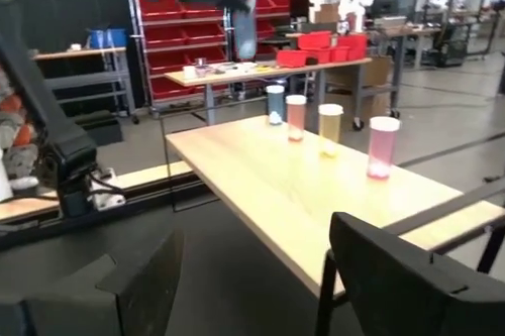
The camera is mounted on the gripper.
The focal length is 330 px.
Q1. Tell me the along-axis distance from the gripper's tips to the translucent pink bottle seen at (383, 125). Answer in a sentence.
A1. To be level with the translucent pink bottle seen at (383, 125), the gripper must still advance 23.2 cm.

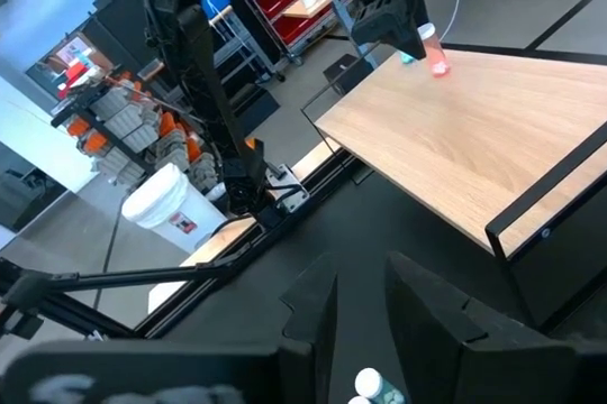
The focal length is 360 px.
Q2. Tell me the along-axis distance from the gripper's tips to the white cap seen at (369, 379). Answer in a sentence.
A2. To be level with the white cap seen at (369, 379), the gripper must still advance 16.4 cm.

